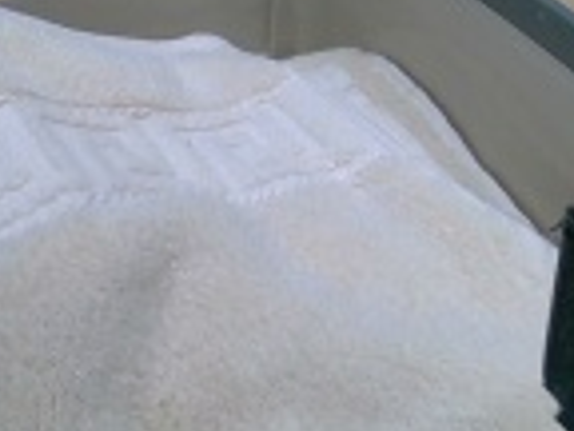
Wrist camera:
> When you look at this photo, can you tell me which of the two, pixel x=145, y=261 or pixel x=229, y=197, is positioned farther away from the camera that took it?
Pixel x=229, y=197
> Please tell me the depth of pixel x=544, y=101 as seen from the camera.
24.5cm
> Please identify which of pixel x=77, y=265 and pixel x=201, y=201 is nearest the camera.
Pixel x=77, y=265
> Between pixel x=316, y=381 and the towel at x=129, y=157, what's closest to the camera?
Pixel x=316, y=381
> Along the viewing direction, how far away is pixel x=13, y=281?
17.4cm
